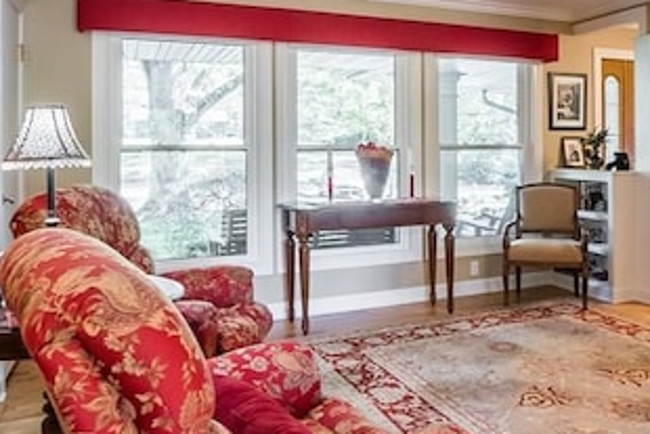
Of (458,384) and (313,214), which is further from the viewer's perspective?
(313,214)

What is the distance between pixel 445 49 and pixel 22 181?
3.03m

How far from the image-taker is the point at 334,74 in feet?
15.4

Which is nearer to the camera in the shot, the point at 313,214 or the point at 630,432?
the point at 630,432

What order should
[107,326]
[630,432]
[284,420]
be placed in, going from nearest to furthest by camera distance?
[107,326], [284,420], [630,432]

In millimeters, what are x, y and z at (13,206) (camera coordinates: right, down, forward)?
(-1730, -87, 3911)

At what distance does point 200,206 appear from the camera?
14.9 feet

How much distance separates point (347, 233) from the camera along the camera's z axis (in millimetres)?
4842

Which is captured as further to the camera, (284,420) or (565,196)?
(565,196)

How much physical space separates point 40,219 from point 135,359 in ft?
6.24

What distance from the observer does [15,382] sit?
3.74 metres

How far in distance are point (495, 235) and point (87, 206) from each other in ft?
10.9

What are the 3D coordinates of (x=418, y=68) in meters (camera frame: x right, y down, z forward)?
(0.75, -1.19, 4.83)

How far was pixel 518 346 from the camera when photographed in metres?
3.76

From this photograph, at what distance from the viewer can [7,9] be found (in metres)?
3.67

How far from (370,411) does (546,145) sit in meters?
3.22

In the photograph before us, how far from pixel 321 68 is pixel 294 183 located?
0.88 metres

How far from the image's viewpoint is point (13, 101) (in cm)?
386

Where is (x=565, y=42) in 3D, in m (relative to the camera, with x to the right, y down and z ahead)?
(2.16, -1.56, 5.24)

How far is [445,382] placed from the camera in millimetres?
3293

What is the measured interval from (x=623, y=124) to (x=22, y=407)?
5.23 m

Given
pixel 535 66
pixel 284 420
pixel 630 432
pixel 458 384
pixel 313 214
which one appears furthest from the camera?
pixel 535 66

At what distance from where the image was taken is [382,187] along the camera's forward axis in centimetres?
453
